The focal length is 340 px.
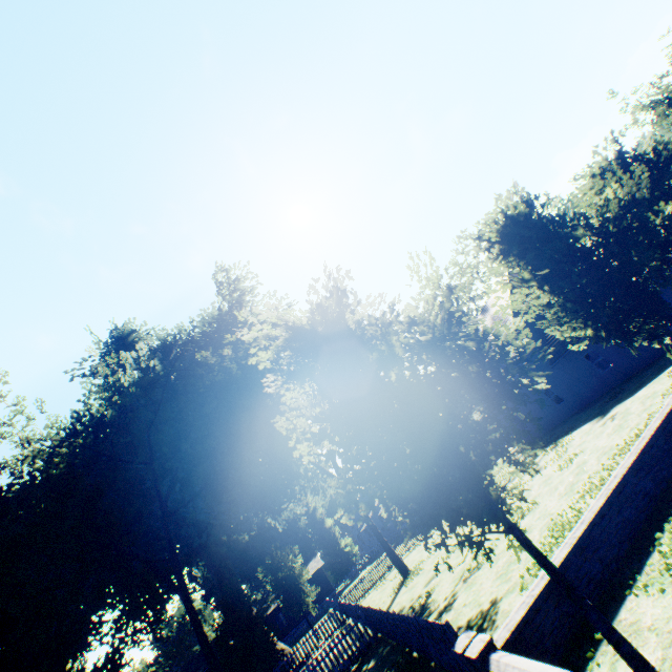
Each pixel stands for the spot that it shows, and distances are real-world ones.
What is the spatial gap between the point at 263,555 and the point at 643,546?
62914mm

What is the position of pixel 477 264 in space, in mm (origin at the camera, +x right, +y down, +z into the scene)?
(18349, -9345, 43656)

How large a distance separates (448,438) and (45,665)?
2701 centimetres

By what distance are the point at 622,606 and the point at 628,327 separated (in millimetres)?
6273

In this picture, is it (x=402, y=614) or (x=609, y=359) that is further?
(x=609, y=359)

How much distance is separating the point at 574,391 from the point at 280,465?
2427 cm

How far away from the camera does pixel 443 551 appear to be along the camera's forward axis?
19.7 m

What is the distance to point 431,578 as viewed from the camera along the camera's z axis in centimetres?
1683

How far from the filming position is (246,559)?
55.5 m

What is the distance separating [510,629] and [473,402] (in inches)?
163

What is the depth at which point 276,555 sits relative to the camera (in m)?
31.7

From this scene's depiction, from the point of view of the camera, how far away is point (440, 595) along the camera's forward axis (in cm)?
1334

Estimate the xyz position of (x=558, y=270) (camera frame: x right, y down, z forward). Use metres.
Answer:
(5.57, -1.64, 8.42)

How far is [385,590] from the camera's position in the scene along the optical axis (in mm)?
23516

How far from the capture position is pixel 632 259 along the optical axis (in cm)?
827

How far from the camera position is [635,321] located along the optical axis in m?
7.90

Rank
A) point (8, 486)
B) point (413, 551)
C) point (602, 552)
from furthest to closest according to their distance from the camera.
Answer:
point (413, 551)
point (8, 486)
point (602, 552)

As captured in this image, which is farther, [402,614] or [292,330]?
[402,614]

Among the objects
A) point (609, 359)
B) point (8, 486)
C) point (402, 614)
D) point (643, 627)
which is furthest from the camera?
point (8, 486)

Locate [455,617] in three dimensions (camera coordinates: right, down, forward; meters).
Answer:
(3.70, 8.76, 10.45)

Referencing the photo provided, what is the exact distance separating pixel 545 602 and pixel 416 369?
201 inches

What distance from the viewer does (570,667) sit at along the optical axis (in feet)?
17.2
